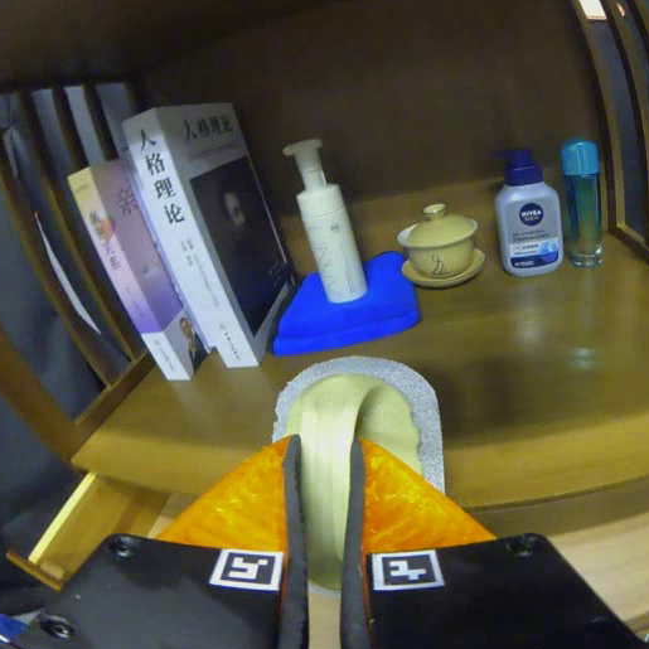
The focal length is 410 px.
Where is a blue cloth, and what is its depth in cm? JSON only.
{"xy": [319, 325], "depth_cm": 36.4}
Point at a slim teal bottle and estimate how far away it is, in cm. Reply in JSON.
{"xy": [582, 240], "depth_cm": 36.0}
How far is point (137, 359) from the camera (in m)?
0.386
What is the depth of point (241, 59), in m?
0.406
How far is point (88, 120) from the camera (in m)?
0.365
